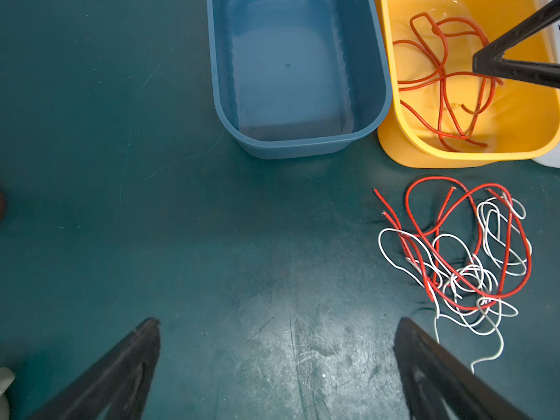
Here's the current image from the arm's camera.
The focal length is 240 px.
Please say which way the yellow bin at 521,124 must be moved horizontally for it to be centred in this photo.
Left.
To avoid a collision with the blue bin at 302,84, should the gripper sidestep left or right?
Left.
